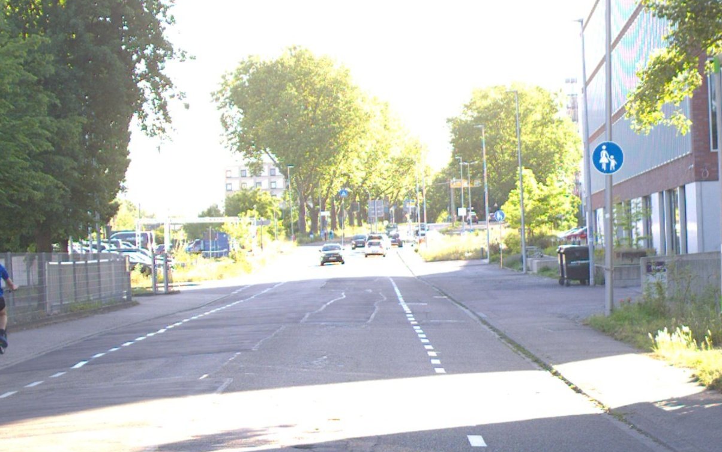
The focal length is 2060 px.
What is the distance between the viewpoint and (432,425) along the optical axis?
1877cm

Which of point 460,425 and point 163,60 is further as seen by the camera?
point 163,60

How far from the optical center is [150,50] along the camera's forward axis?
176 feet

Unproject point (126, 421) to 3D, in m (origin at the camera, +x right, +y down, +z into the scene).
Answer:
(-2.19, 1.82, 19.27)

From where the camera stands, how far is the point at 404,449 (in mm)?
16382

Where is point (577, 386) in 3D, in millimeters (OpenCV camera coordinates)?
(2737, 2006, 25906)

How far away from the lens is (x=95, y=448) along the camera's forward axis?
1644cm

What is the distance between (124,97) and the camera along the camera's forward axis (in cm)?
5363

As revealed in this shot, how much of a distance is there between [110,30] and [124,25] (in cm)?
91

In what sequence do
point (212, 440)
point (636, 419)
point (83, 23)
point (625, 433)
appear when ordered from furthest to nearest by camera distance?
point (83, 23) > point (636, 419) > point (625, 433) > point (212, 440)

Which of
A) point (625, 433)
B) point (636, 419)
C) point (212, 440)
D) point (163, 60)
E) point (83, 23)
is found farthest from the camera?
point (163, 60)

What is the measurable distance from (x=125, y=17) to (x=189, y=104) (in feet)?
15.8

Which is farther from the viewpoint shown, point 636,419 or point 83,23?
point 83,23

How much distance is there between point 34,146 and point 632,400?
21.6 m

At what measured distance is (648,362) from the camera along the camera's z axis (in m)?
29.8

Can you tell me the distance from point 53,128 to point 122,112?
9.32 metres

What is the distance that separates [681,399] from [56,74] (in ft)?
94.8

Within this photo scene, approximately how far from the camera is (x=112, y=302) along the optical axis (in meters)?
59.5

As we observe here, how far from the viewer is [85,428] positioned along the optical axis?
18703 millimetres

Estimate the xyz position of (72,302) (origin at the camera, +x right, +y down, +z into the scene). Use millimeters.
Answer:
(-7619, 1990, 54413)

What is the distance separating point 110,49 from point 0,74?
5.85 meters

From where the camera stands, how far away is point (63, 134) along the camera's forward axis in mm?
46919

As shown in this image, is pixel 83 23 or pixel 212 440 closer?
pixel 212 440
